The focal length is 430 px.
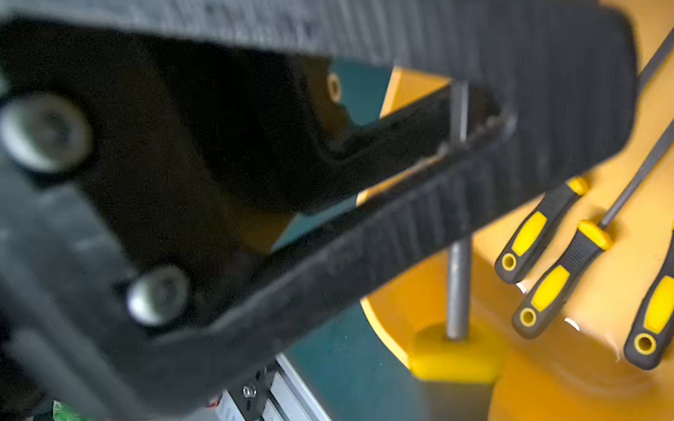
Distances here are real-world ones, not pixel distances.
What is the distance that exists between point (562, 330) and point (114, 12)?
203 mm

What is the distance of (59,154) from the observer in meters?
0.056

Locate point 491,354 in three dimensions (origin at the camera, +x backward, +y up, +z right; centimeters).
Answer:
(-7.2, -2.4, 2.8)

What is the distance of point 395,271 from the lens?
0.061 m

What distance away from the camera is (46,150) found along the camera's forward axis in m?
0.055

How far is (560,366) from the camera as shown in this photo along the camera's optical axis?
186 millimetres

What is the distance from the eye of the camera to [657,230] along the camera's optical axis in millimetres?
166

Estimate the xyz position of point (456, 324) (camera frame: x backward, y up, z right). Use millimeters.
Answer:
(-74, -19, 21)

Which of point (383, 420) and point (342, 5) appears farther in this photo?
point (383, 420)

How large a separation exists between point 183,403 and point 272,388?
340 millimetres

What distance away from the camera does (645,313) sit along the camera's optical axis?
16.1cm

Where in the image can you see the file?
[454, 410]

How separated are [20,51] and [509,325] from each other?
0.677 ft

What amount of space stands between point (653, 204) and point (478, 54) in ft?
0.549

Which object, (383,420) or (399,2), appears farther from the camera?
(383,420)

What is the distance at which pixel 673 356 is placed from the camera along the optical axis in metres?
0.155

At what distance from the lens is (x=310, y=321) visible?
0.064m
